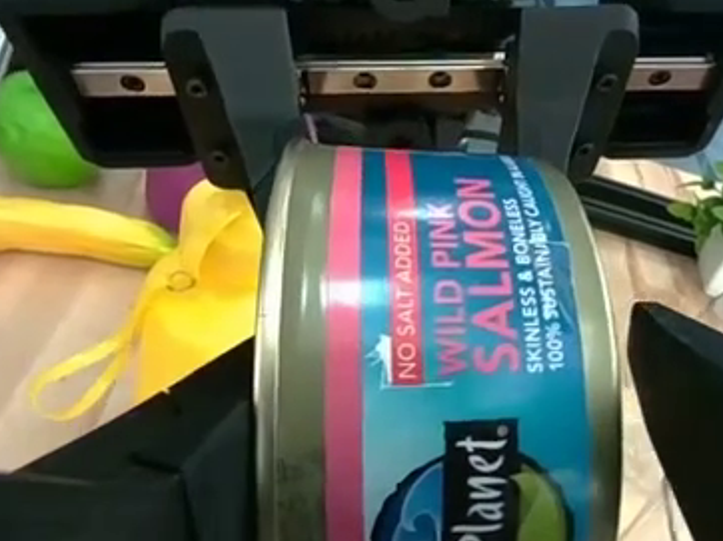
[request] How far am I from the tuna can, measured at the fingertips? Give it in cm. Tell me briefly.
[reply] My estimate: 2.7 centimetres.
